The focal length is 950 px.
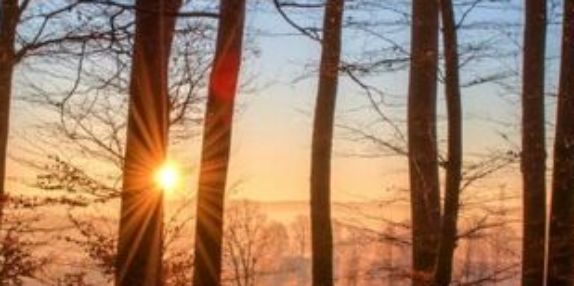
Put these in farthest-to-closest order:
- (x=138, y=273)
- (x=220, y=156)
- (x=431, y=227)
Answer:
(x=431, y=227) > (x=220, y=156) > (x=138, y=273)

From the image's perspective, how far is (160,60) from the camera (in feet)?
24.6

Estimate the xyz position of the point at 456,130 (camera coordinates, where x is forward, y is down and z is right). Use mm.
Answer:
(10152, -126, 1758)

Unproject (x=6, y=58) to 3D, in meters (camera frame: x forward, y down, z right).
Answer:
(10.55, -0.96, -3.18)

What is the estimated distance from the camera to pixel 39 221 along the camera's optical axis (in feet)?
38.8

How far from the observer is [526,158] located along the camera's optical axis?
12.0 m

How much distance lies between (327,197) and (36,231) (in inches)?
144

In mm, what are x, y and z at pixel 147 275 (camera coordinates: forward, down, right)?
(7253, 1024, -1072)

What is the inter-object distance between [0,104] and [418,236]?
16.6ft

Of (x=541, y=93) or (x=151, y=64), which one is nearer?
(x=151, y=64)

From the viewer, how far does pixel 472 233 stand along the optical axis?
9.76 metres

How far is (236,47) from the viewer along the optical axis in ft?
28.2

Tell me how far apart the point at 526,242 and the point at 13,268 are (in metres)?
6.33

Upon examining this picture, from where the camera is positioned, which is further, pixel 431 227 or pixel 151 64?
pixel 431 227

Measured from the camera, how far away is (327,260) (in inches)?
466

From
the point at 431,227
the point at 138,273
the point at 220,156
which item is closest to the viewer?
the point at 138,273

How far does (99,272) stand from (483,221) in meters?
5.39

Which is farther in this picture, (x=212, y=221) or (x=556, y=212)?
(x=556, y=212)

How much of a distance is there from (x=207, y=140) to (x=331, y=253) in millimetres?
3800

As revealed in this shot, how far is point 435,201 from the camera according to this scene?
1070cm

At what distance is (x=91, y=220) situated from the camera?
496 inches

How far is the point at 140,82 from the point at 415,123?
14.4ft

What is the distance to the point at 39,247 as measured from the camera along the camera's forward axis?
1198 centimetres
